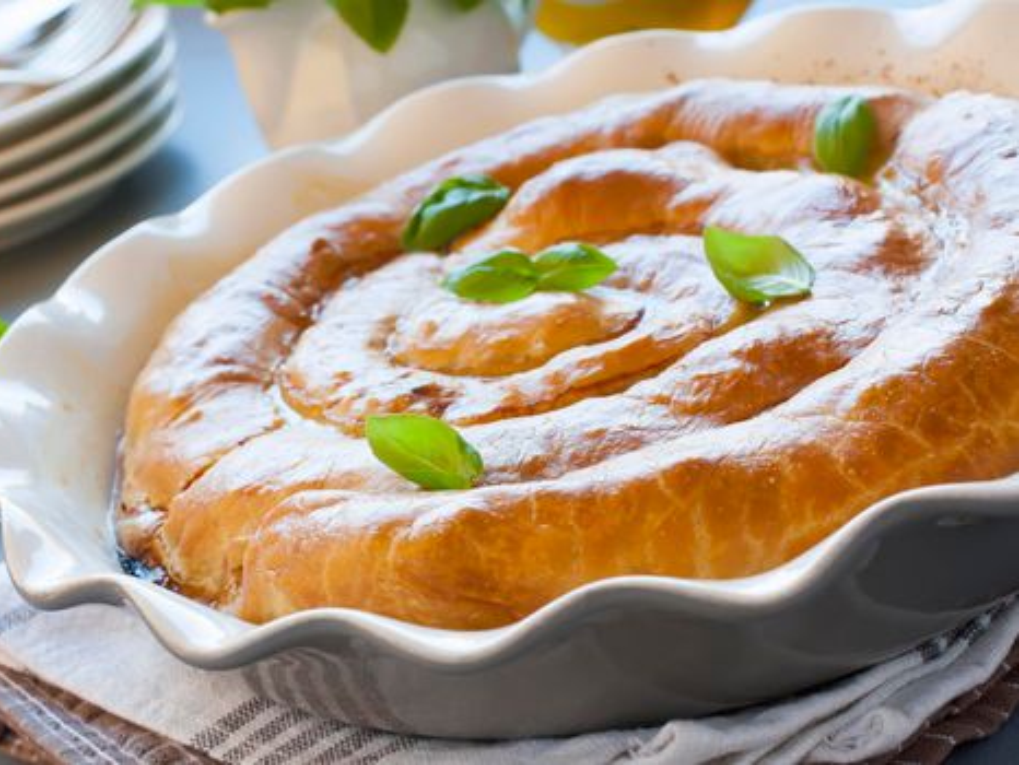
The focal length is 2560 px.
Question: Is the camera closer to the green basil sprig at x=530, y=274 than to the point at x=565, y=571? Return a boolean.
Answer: false

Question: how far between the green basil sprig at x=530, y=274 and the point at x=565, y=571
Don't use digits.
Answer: one hundred thirteen millimetres

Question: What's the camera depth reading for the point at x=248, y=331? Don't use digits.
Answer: six hundred seventy-eight millimetres

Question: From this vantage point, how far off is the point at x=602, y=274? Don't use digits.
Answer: six hundred thirty-five millimetres

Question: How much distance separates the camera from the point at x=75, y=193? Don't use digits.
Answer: eight hundred eighty millimetres

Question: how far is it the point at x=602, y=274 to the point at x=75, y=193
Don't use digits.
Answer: two hundred ninety-nine millimetres

